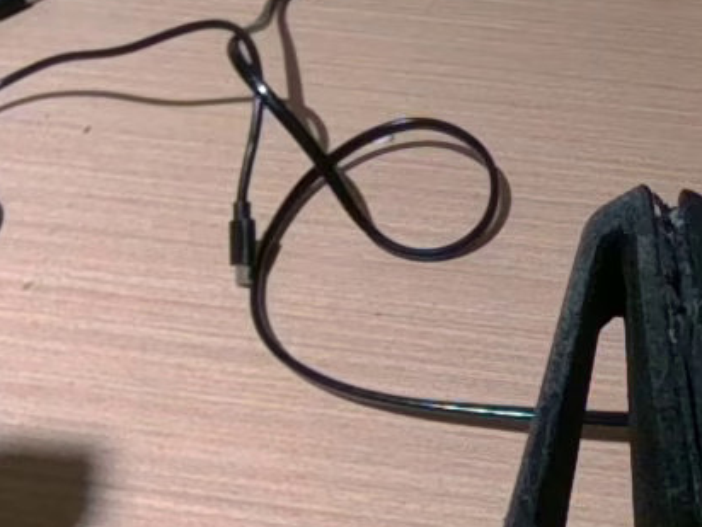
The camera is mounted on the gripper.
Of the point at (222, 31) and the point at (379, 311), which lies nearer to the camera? The point at (379, 311).
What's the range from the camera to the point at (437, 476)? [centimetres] 32.0 centimeters.
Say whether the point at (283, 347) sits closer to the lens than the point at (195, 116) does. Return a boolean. True
